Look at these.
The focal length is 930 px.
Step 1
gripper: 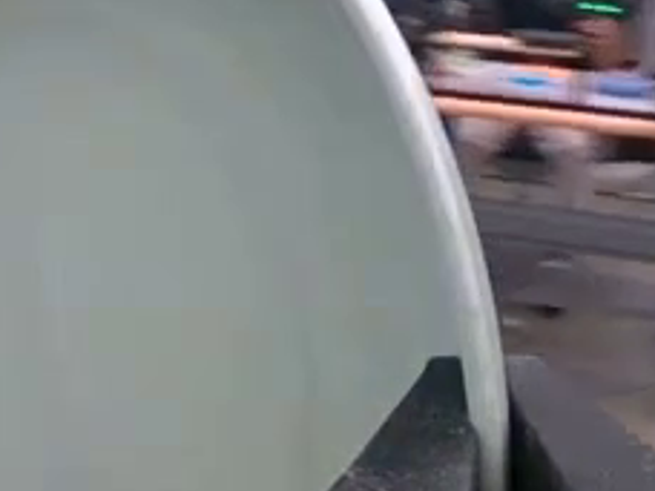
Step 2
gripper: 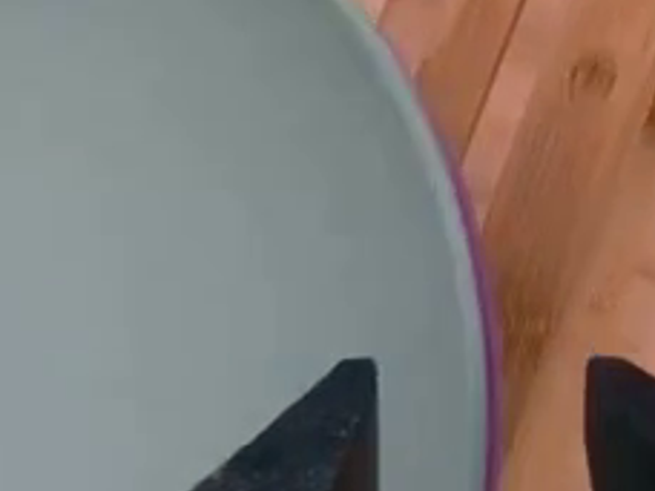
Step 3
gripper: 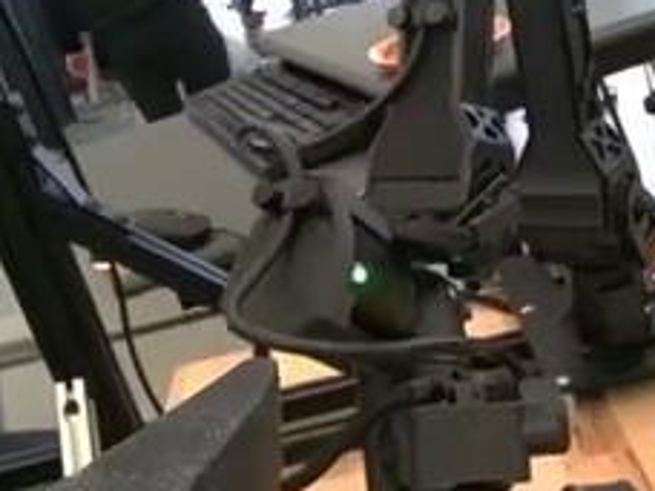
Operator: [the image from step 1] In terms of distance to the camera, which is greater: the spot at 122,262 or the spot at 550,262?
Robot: The spot at 550,262.
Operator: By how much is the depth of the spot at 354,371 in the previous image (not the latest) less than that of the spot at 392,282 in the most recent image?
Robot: 29.3 cm.
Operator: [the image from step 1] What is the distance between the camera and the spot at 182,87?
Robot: 13.7 cm.
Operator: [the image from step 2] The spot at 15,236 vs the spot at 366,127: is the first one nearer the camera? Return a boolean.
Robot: False
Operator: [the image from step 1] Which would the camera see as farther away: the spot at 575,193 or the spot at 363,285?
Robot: The spot at 575,193.
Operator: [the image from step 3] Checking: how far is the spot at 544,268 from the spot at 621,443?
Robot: 20.3 cm.
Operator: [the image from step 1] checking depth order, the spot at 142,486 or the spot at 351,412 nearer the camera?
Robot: The spot at 351,412.
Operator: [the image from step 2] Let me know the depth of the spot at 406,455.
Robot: 13.4 cm.
